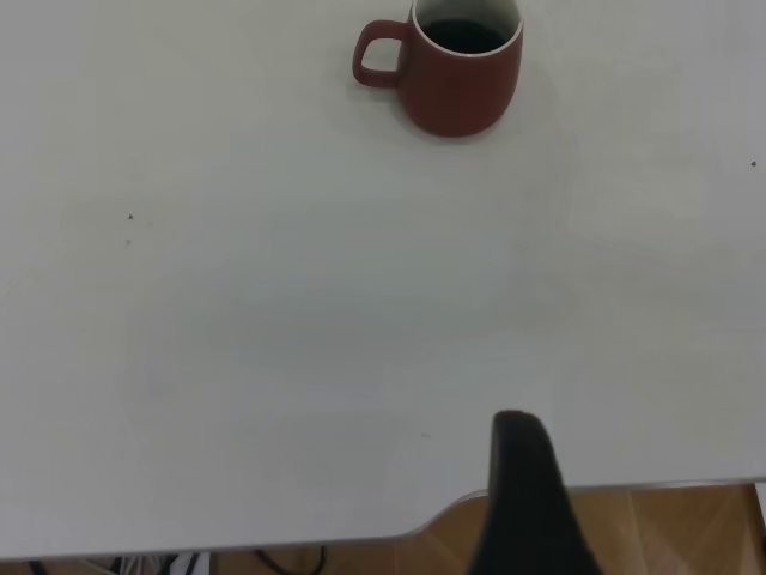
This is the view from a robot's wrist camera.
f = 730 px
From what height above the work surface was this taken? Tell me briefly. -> It's 46.1 centimeters up.
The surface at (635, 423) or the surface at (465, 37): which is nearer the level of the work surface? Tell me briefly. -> It's the surface at (635, 423).
